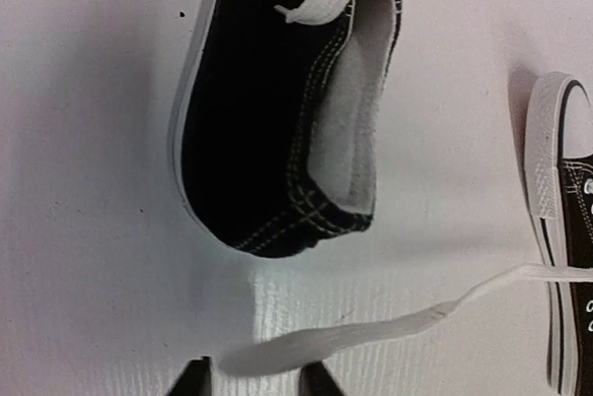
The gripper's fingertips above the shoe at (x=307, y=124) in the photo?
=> No.
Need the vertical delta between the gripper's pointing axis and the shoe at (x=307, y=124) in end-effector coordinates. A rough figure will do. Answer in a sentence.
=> In the gripper's frame, the shoe at (x=307, y=124) sits relative to its pointing line, up or down, at 67 millimeters up.
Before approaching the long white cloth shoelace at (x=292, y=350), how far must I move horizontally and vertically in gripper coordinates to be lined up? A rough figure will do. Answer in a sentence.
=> It's 13 millimeters right and 32 millimeters down in the gripper's frame.
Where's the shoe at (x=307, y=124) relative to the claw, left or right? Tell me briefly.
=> The shoe at (x=307, y=124) is positioned to the gripper's right.
